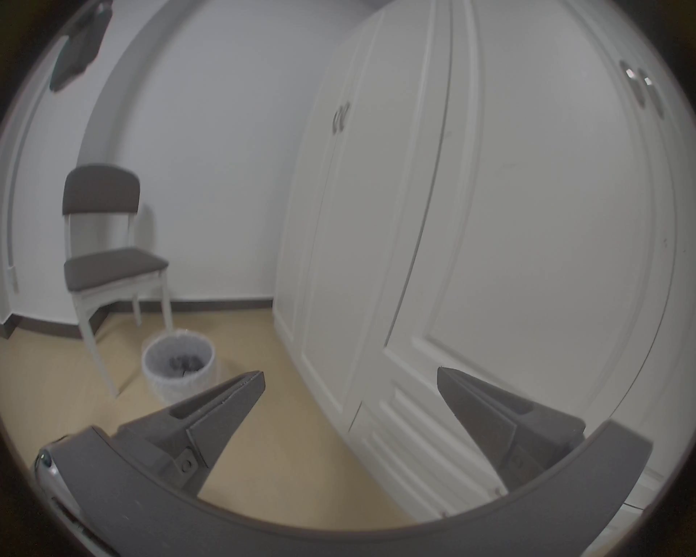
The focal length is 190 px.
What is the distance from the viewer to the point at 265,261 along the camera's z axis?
113.0cm

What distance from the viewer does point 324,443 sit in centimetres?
50.6

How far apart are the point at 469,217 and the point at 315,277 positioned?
1.601 feet

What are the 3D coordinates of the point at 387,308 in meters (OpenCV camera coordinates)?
(0.081, 0.060, 0.380)

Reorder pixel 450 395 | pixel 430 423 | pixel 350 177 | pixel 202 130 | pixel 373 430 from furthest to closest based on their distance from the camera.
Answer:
pixel 202 130
pixel 350 177
pixel 373 430
pixel 430 423
pixel 450 395

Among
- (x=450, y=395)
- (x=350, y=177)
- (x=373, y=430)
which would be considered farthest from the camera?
(x=350, y=177)

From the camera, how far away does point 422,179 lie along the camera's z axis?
0.31 metres

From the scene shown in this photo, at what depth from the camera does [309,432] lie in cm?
53.3

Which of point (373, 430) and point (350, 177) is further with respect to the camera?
point (350, 177)

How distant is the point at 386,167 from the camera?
37.9 centimetres

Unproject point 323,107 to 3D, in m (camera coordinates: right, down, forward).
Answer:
(-0.107, -0.749, 0.640)

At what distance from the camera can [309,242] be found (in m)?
0.67

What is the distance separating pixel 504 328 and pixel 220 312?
1345 mm

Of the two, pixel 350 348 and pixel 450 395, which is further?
pixel 350 348

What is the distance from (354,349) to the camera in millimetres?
462

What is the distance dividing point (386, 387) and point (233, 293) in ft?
3.56

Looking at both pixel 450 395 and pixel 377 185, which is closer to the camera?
pixel 450 395

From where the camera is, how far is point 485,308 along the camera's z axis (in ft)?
0.75

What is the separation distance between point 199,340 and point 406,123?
0.85 metres

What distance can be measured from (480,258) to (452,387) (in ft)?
0.76

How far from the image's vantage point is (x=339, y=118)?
0.52 metres

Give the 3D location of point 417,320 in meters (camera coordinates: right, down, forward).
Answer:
(0.124, 0.074, 0.323)

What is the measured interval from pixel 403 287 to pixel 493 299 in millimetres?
161
